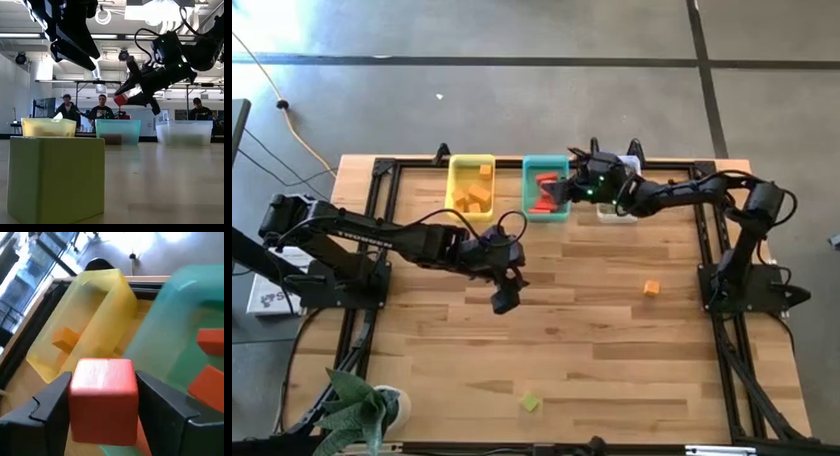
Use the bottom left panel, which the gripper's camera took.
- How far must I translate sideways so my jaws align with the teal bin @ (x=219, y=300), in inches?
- Right: 5.3 in.
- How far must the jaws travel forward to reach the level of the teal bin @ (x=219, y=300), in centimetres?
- 12.5 cm.
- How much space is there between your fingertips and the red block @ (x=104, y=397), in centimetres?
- 2.6 cm.
